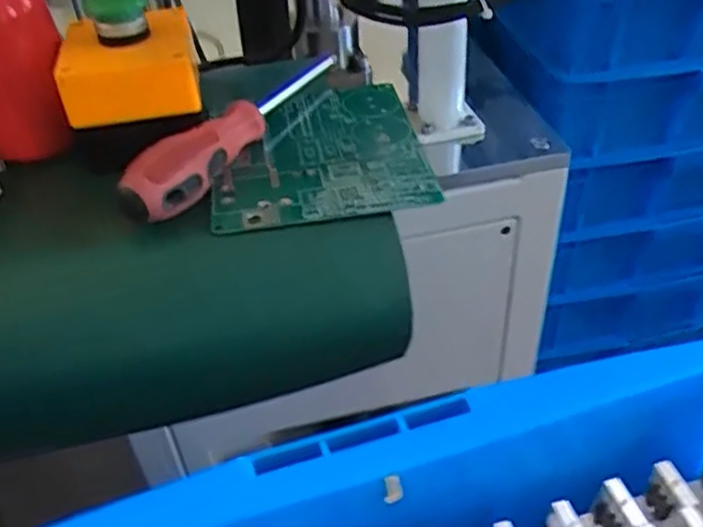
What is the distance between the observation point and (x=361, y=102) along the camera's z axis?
0.476 m

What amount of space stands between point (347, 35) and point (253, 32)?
0.101m

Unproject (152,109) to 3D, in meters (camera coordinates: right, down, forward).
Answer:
(-0.114, -0.088, 0.412)

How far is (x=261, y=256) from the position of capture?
374 mm

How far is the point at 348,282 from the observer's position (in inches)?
14.92

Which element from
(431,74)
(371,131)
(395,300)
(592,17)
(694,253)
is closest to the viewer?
(395,300)

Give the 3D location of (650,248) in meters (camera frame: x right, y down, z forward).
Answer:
(0.393, -0.020, 0.951)

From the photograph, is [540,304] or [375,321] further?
[540,304]

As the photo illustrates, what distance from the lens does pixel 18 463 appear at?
1.273 feet

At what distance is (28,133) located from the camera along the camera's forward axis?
18.17 inches

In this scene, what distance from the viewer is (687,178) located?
888 millimetres

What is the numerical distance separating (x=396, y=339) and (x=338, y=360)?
0.112 ft

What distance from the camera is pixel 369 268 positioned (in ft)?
1.238

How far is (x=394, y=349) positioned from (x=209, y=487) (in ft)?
0.432

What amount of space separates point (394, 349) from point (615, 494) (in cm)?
13.4

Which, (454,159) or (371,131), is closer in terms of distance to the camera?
(371,131)

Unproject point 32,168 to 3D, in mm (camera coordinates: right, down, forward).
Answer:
(-182, -54, 414)

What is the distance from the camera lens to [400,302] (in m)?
0.387

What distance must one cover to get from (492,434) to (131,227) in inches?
8.02

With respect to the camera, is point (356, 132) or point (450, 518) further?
point (356, 132)

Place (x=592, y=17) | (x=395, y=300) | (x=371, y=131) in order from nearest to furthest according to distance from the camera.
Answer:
(x=395, y=300) < (x=371, y=131) < (x=592, y=17)

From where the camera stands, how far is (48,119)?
1.468 feet

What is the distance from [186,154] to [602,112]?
0.563m
